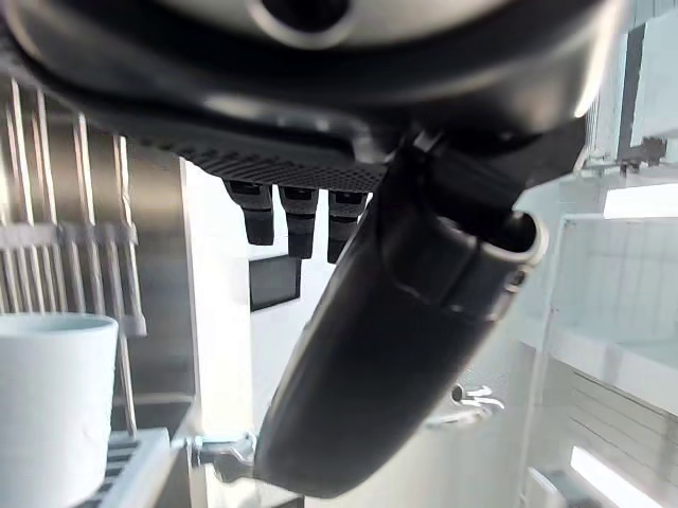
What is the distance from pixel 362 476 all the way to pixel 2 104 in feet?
1.15

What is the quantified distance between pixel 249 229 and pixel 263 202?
0.098ft

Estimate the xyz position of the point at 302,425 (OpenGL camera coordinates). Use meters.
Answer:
(-0.012, -0.037, -0.076)

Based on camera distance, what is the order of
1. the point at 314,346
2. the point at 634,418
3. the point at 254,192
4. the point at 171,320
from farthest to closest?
the point at 634,418 → the point at 171,320 → the point at 254,192 → the point at 314,346

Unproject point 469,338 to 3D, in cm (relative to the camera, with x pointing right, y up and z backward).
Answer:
(2.2, -1.4, -6.2)

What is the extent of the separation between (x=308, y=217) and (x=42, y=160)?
0.28 meters

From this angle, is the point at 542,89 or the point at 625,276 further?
the point at 625,276

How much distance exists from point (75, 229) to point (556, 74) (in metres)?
0.38

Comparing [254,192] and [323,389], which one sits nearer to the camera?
[323,389]

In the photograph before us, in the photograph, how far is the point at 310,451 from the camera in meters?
0.08

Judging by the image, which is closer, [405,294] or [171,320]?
[405,294]

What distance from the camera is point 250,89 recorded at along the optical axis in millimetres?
45

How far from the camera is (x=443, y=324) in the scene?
0.06 metres

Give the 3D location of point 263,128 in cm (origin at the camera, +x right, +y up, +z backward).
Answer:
(-1.5, 2.2, -5.2)

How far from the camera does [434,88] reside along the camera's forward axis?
0.143 feet

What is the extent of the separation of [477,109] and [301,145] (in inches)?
1.14

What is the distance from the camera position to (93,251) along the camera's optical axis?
302mm

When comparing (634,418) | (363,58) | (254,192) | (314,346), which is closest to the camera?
(363,58)

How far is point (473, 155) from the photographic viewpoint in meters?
0.05

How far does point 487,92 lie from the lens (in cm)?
4.4

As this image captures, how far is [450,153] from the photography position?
0.05 metres

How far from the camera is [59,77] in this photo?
4.6 cm
